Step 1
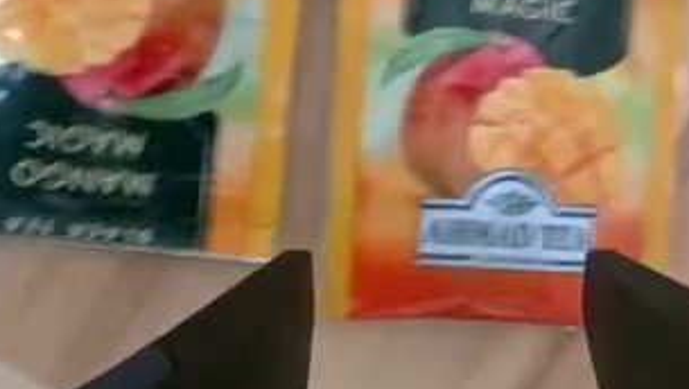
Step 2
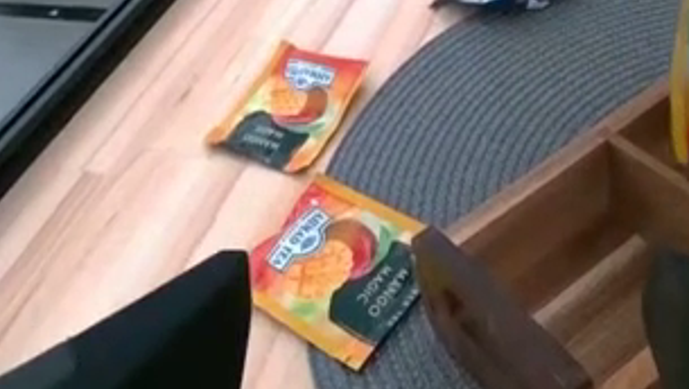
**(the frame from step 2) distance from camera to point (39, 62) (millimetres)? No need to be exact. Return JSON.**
{"estimate_mm": 2152}

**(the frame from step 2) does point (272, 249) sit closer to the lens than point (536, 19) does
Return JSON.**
{"estimate": true}

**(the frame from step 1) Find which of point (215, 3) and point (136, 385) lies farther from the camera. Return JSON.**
{"estimate": "point (215, 3)"}

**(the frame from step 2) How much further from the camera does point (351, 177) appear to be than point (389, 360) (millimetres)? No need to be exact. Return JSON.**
{"estimate_mm": 67}

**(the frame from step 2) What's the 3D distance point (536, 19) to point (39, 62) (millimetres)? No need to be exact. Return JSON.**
{"estimate_mm": 2050}

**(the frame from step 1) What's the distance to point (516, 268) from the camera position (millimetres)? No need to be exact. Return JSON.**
{"estimate_mm": 132}

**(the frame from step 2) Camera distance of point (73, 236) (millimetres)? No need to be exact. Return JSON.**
{"estimate_mm": 360}

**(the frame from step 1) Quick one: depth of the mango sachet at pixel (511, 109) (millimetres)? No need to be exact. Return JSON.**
{"estimate_mm": 131}

